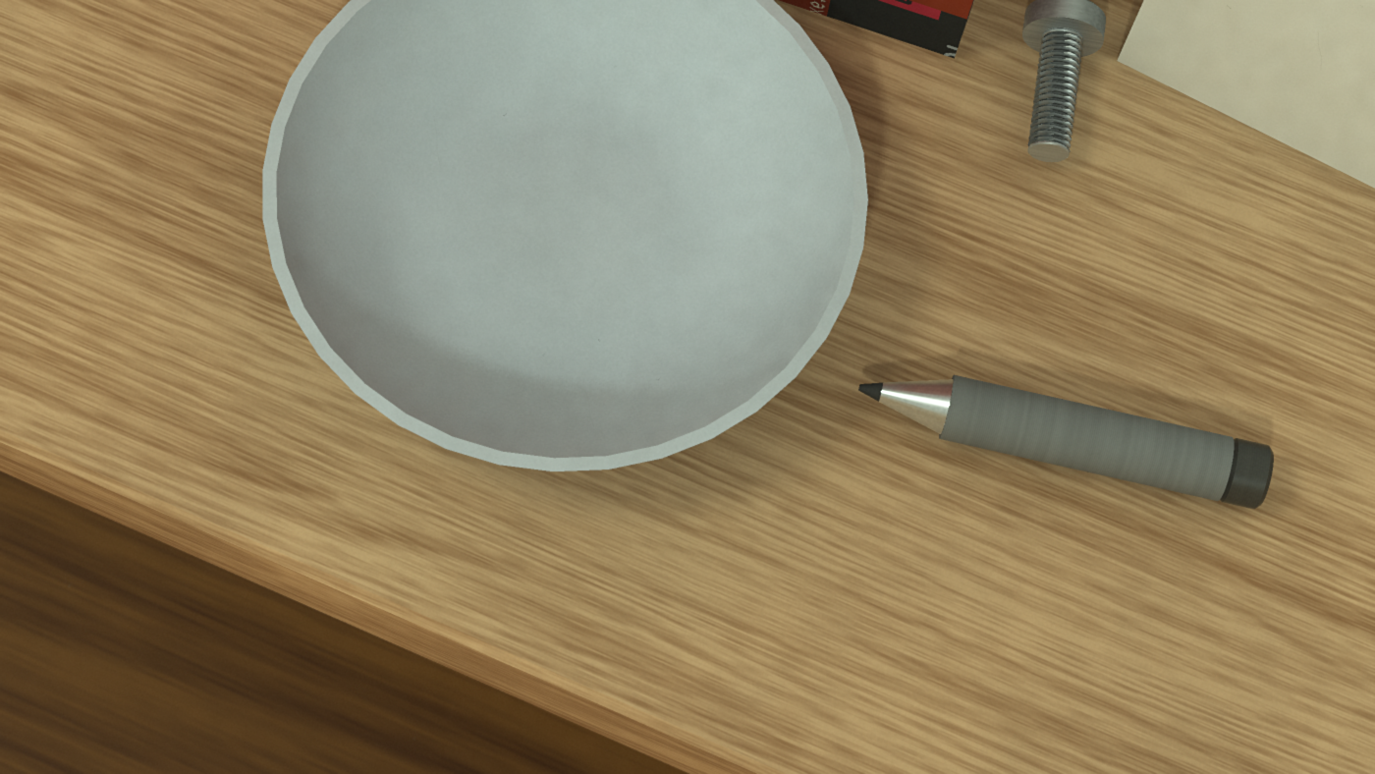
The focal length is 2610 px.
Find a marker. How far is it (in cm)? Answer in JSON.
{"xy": [1085, 437], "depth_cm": 57.0}
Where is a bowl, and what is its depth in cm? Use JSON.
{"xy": [565, 218], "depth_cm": 59.3}
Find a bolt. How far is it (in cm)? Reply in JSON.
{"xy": [1059, 69], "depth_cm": 60.3}
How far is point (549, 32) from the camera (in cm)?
60.0
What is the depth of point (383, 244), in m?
0.585
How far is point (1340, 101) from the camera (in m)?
0.588
